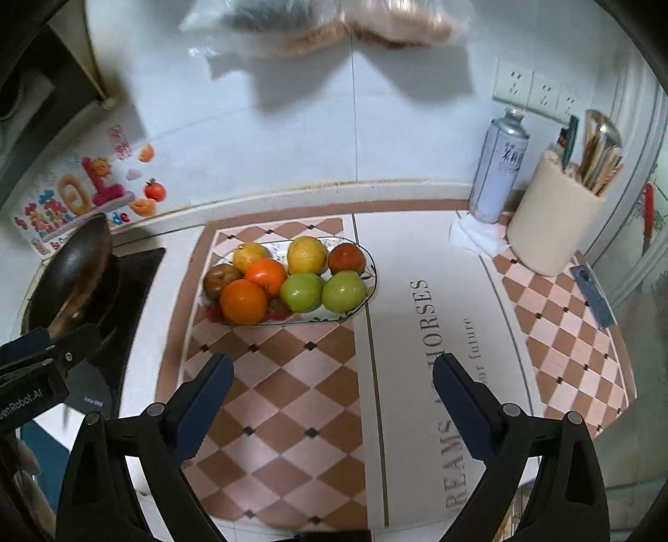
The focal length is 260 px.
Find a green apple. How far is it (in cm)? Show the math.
Position in the image: (344, 290)
Edge pixels: (323, 305), (361, 280)
Size in pixels = √((361 − 323)² + (305 − 280)²) = 45 px
True size ≈ 6.1 cm
Distance from the camera = focal length × true size / size in pixels = 260 × 6.1 / 45 = 35.2 cm
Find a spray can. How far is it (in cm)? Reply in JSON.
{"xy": [506, 141], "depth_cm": 32.3}
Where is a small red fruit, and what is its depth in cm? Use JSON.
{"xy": [154, 191], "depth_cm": 45.6}
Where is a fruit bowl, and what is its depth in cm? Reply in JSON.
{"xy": [277, 249], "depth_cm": 43.8}
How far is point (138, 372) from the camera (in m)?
0.334
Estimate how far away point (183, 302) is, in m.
0.412
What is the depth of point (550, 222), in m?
0.312
